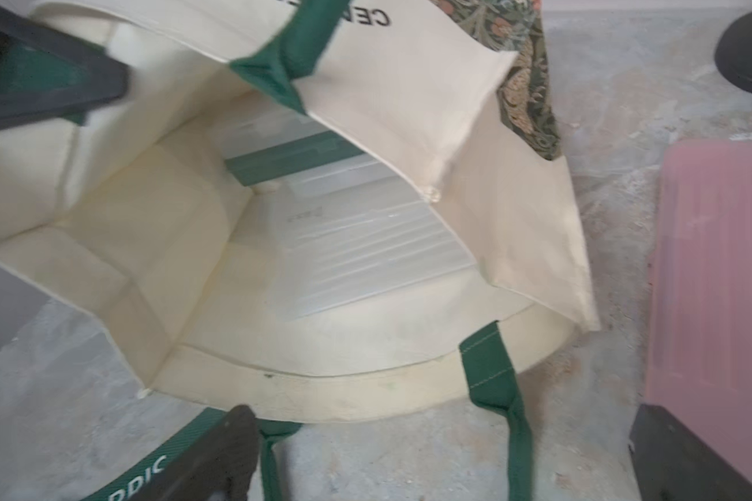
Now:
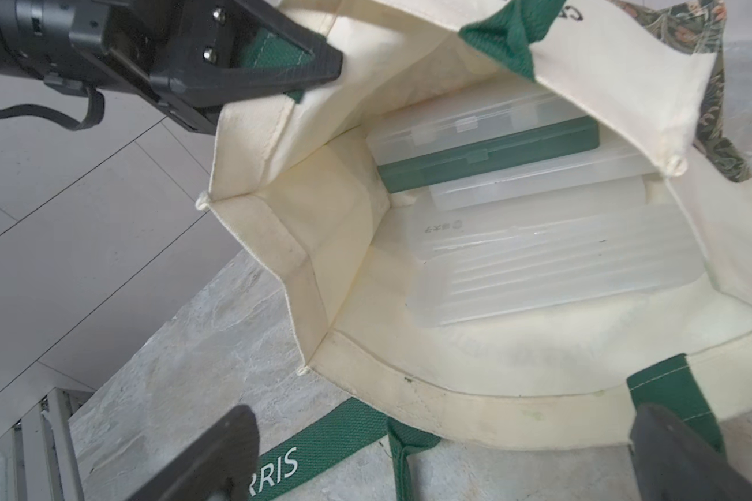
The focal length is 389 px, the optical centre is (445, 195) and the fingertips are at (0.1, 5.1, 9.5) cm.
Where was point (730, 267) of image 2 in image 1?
[506, 258]
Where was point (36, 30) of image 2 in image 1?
out of view
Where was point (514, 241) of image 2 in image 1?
[371, 225]
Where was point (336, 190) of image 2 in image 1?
[171, 195]
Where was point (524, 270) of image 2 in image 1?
[377, 255]
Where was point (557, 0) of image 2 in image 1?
[321, 35]
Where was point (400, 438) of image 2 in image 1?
[262, 431]
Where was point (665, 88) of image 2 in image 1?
[462, 95]
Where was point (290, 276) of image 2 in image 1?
[106, 308]
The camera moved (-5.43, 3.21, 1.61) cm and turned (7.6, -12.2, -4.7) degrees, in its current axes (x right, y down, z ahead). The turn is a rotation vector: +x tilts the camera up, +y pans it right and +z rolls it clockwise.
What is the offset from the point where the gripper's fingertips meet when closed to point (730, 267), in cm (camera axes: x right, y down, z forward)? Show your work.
In image 1: (506, 258)
Lens distortion: small
With the camera's turn undone = (506, 258) rotated by (-7.6, 12.2, 4.7) degrees = (591, 327)
Shift in x = 591 - 730 = -139 px
Pixels from centre = 591 - 445 = 146 px
Depth = (focal length * move right - pixels from centre * move ahead) / shift = (389 * (-5.43) - 146 * 1.61) / (-139) = (-2112.27 - 235.06) / (-139) = -2347.33 / (-139) = 16.9 cm
Right of the camera: about 12.5 cm
Down from the camera: about 2.9 cm
From the fingertips = (right, down, depth) - fingertips = (12.5, 2.9, 16.9) - (0.1, 5.1, 9.5) = (12.4, -2.2, 7.4) cm
Between the fingers? no
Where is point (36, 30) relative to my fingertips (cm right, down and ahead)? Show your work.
In image 1: out of view, so can't triangulate
Estimated depth: about 18.7 cm
Right of the camera: about -19.7 cm
Down from the camera: about -7.5 cm
From the fingertips = (right, down, depth) - fingertips = (-19.7, -7.5, 18.7) - (0.1, 5.1, 9.5) = (-19.8, -12.6, 9.2) cm
Between the fingers? no
